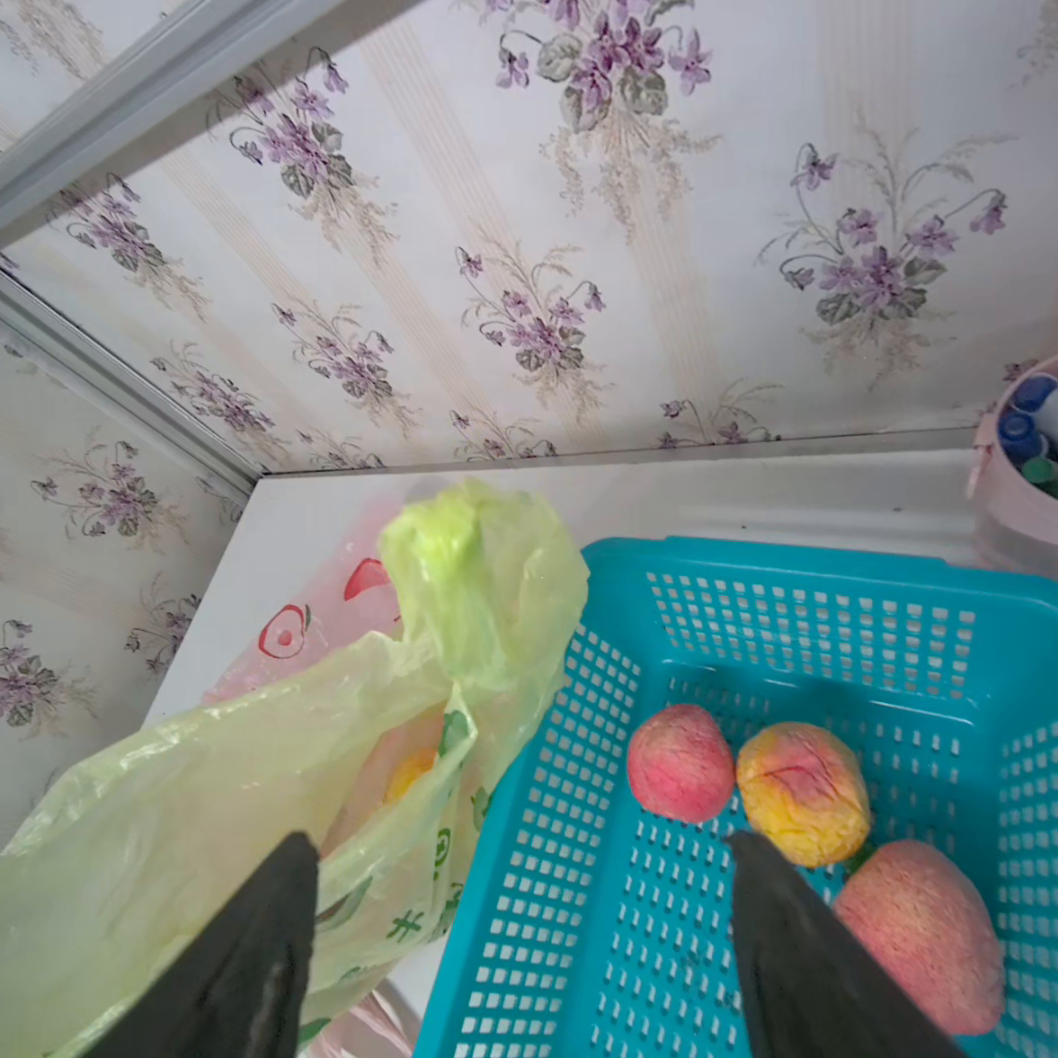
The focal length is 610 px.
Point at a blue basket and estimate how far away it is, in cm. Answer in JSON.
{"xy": [965, 673], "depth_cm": 32.1}
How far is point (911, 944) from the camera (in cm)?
26.5
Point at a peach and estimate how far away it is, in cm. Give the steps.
Location: (797, 770)
Edges: (745, 813), (860, 774)
Span in pixels = √((860 - 745)² + (813 - 774)²) = 121 px
True span ≈ 6.0 cm
Distance = focal length · true span / span in pixels = 610 · 6.0 / 121 = 30.2 cm
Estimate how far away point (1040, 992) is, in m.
0.24
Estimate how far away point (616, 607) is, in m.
0.40
